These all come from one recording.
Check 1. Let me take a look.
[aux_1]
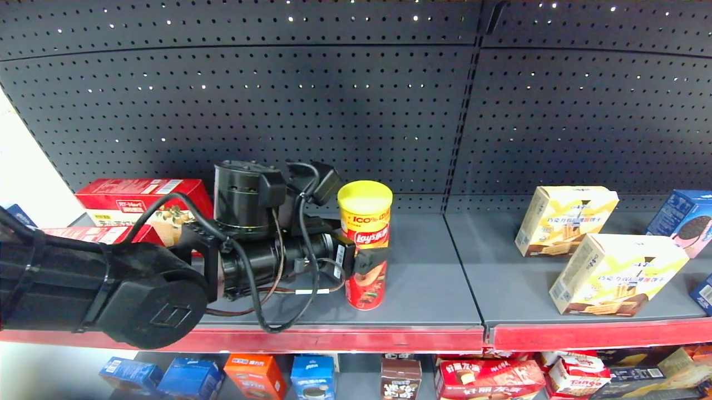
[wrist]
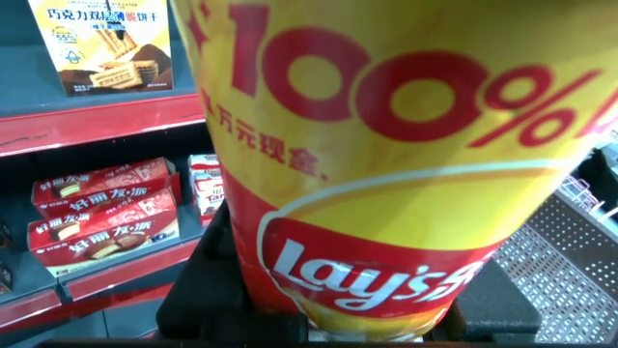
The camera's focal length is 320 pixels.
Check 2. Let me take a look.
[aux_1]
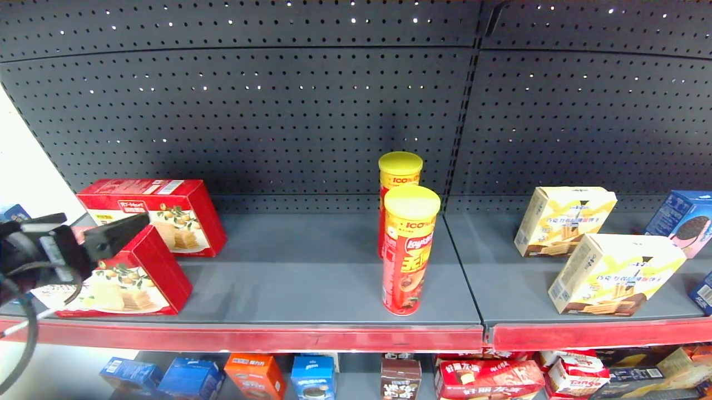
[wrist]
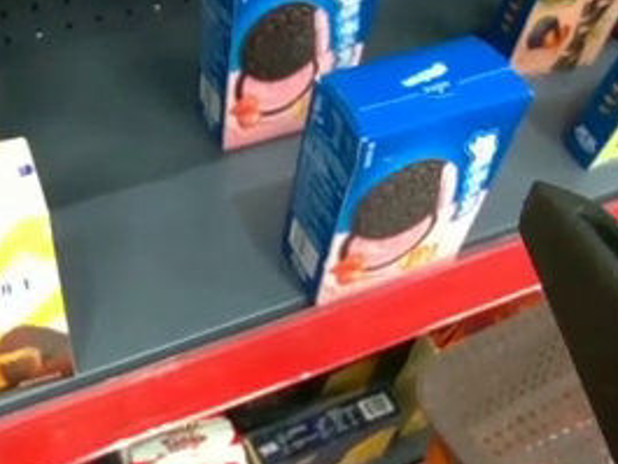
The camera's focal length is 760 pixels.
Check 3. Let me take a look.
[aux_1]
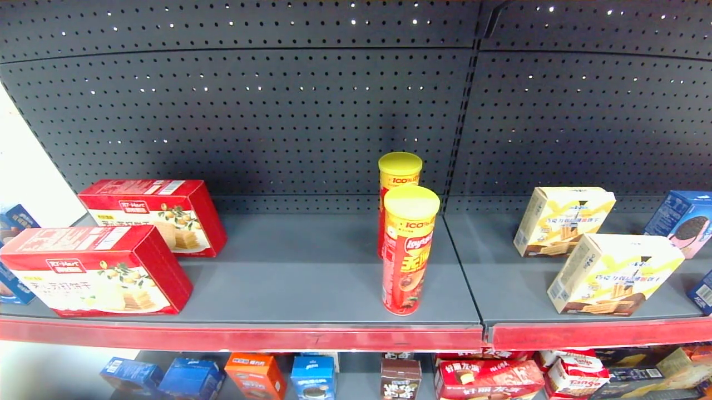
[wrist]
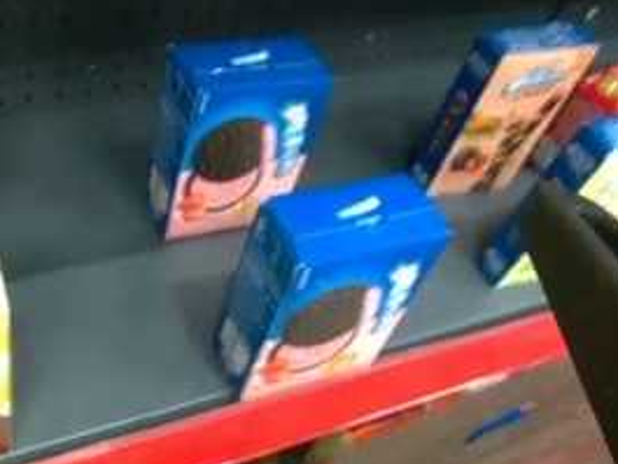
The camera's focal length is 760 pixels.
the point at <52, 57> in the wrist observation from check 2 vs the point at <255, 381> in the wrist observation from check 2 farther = The point at <52, 57> in the wrist observation from check 2.
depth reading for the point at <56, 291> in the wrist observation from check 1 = 26.1 inches.
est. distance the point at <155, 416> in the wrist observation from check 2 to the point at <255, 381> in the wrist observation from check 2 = 2.6 inches.
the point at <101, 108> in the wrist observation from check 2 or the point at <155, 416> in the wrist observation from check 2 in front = The point at <155, 416> in the wrist observation from check 2.
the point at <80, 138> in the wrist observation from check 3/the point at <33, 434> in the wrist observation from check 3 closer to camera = The point at <33, 434> in the wrist observation from check 3.
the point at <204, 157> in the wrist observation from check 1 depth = 30.5 inches.
